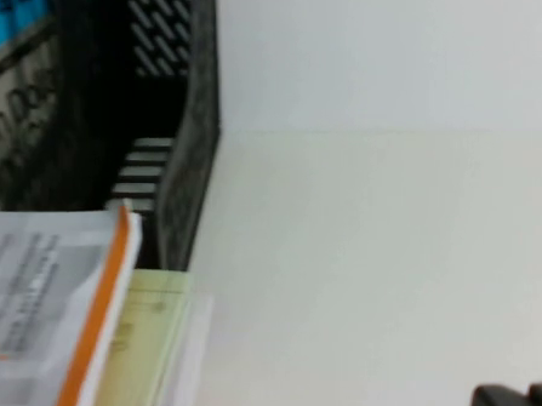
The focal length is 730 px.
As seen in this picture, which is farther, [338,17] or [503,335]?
[338,17]

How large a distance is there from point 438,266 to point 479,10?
0.21 meters

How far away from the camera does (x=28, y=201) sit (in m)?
0.40

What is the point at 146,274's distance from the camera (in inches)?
13.59

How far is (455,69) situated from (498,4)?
0.06 metres

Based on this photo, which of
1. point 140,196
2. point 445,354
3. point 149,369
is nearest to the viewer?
point 149,369

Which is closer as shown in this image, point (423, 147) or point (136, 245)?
point (136, 245)

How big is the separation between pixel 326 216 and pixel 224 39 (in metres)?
0.17

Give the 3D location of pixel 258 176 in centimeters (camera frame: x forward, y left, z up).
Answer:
(56.2, 0.9, 2.0)

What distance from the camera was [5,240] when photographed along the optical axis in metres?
0.33

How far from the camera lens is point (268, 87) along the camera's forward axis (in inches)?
23.71

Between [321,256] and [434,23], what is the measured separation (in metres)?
0.21

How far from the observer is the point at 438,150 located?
58.8cm

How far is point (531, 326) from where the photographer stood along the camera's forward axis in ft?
1.43

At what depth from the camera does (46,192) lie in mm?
428

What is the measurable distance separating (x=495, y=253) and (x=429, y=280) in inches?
2.06

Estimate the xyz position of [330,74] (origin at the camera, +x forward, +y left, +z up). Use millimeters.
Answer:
(594, -47, 102)

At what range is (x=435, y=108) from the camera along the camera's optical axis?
606mm

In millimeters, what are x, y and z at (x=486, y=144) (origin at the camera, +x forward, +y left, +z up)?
(595, -169, 45)

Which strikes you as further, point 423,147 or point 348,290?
point 423,147

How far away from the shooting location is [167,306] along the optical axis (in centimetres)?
32.8

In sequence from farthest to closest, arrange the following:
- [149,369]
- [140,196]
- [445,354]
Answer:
[140,196], [445,354], [149,369]

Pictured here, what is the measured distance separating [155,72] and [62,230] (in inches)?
11.19
